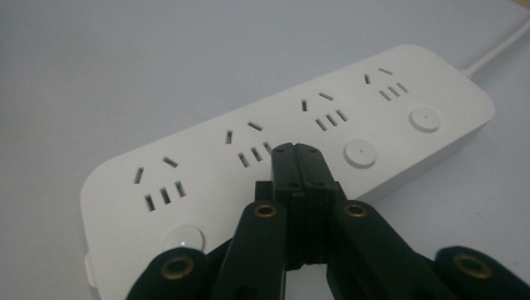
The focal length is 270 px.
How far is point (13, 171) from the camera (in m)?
0.15
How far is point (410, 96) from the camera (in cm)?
14.3
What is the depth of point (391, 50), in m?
0.16
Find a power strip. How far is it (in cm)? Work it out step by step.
Position in the image: (389, 113)
Endpoints: (88, 239), (478, 88)
Apparent span = √((478 - 88)² + (239 - 88)²) = 418 px
Physical span ≈ 20.1 cm
Depth = focal length · physical span / apparent span = 270 · 20.1 / 418 = 13.0 cm
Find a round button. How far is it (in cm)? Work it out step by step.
Position in the image: (359, 150)
Endpoints: (348, 142), (371, 165)
Apparent span = √((371 - 348)² + (165 - 142)²) = 33 px
Physical span ≈ 1.4 cm
Depth = focal length · physical span / apparent span = 270 · 1.4 / 33 = 11.5 cm
